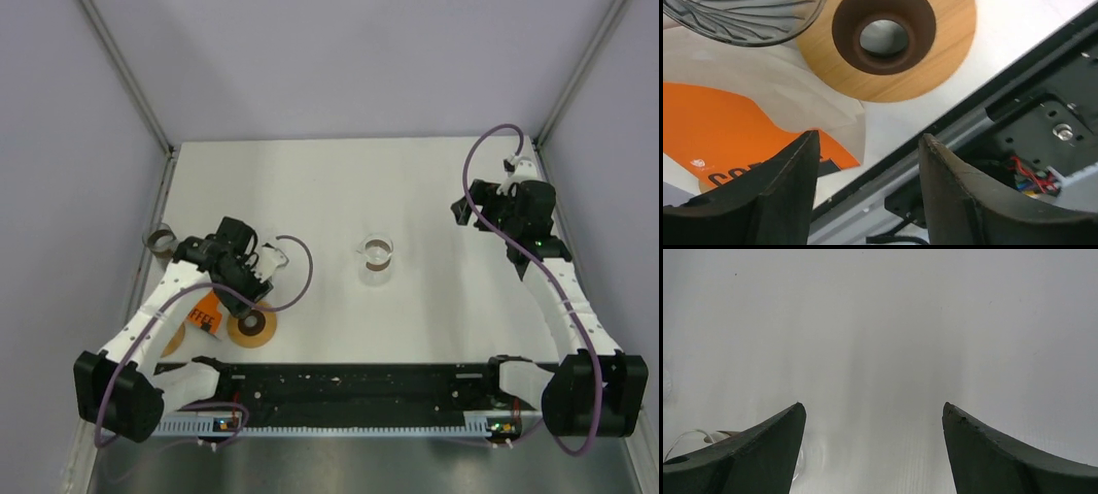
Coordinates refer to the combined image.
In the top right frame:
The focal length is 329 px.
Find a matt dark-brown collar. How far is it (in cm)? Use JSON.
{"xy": [920, 16], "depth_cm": 21.4}
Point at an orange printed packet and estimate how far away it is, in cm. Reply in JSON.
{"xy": [684, 121], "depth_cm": 21.2}
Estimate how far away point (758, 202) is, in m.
0.074
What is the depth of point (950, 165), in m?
0.103
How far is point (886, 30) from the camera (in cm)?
22.8
